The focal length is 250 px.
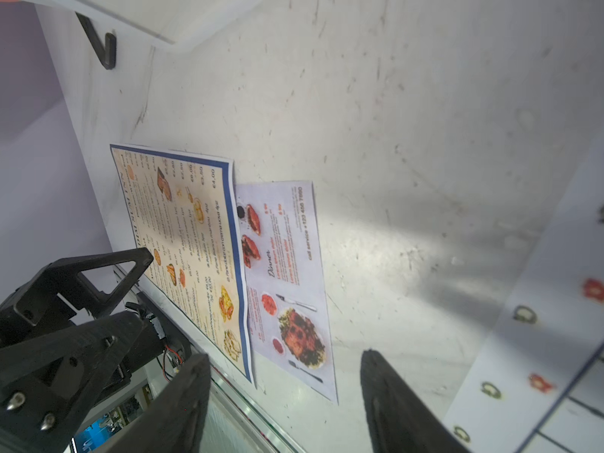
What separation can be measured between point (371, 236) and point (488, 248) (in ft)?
0.141

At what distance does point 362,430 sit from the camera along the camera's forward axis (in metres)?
0.167

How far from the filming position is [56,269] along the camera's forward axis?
0.208 m

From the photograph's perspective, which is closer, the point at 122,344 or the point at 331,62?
the point at 331,62

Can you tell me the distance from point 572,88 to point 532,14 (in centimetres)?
2.1

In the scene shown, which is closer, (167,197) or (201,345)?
(167,197)

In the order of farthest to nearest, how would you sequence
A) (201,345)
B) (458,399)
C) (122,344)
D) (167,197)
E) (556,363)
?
(201,345), (167,197), (122,344), (458,399), (556,363)

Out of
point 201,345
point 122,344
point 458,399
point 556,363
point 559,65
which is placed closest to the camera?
point 559,65

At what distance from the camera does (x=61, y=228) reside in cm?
52.4

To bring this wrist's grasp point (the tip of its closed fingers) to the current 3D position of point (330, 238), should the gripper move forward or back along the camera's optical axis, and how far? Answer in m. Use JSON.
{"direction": "forward", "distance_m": 0.042}

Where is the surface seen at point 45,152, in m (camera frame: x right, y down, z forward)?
(-0.522, -0.140, 0.473)

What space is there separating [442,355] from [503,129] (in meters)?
0.088

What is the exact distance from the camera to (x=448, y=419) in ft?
0.410

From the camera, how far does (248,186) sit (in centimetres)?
16.9

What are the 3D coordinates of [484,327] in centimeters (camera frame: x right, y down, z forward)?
(6.9, 3.6, 10.3)

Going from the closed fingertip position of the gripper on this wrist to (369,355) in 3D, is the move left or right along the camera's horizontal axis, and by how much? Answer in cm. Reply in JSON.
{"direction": "right", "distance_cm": 3.0}

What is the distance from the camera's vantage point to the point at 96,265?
0.218 m

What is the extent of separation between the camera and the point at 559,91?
7.3 centimetres

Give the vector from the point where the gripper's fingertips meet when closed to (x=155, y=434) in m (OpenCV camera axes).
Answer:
(-0.028, -0.003, -0.037)

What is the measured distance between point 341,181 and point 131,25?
0.482 ft

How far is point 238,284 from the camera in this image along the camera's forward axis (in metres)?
0.216

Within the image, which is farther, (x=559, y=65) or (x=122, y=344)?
(x=122, y=344)

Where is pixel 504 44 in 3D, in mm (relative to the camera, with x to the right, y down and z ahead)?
(58, -49, 77)

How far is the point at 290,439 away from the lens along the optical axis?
0.237 meters

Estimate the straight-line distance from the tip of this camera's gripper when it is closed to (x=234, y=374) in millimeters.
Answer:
222

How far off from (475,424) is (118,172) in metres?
0.449
